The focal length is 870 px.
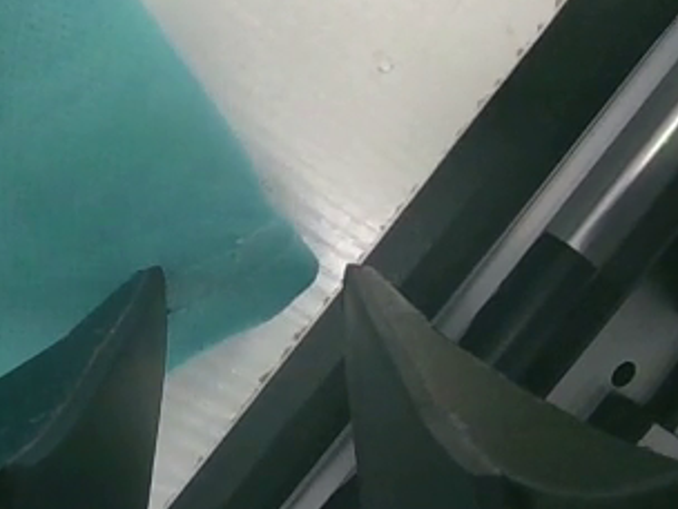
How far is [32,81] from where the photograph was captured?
0.128 meters

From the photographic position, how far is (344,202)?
162 mm

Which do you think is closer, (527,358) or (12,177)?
(12,177)

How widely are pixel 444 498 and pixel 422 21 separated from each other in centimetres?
9.9

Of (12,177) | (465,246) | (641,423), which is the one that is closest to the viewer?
(12,177)

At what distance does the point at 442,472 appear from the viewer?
77 mm

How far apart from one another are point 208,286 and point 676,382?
121 millimetres

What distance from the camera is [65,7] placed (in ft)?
0.411

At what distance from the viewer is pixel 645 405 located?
0.702 ft

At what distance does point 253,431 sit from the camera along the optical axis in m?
0.178

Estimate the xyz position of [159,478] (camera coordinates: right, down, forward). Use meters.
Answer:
(-0.035, 0.043, 0.171)

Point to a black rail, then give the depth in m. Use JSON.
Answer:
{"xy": [545, 74], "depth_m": 0.174}

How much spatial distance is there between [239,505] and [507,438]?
0.385ft

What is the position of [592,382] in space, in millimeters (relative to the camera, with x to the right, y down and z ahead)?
(56, 28, 203)

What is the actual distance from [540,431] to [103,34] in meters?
0.087

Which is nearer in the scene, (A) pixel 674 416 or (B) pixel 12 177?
(B) pixel 12 177

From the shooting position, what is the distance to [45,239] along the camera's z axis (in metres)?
0.139

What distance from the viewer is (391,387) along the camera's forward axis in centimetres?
10.5
